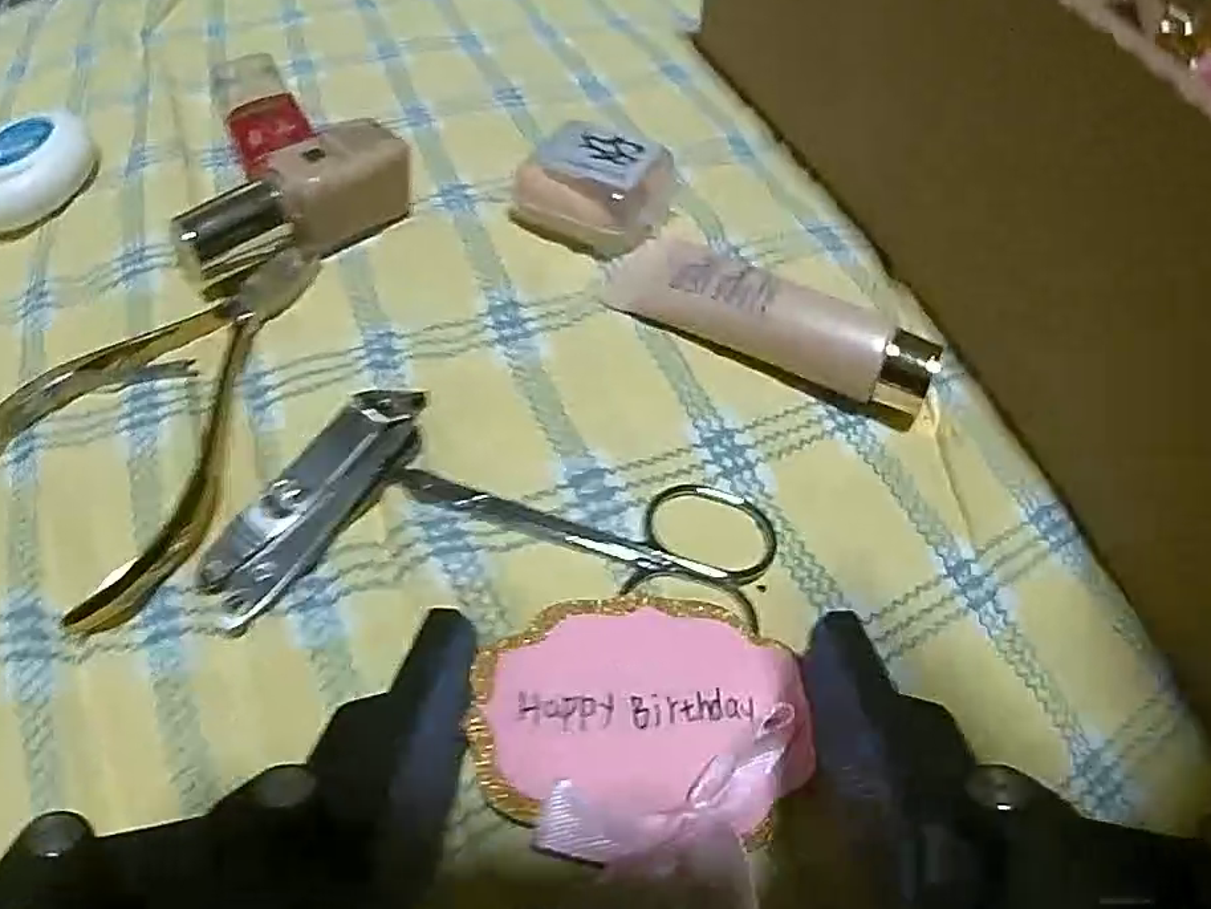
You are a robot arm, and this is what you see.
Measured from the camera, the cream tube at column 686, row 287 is eighteen centimetres away.
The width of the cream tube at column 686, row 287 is two centimetres.
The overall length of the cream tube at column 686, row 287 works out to seven centimetres.
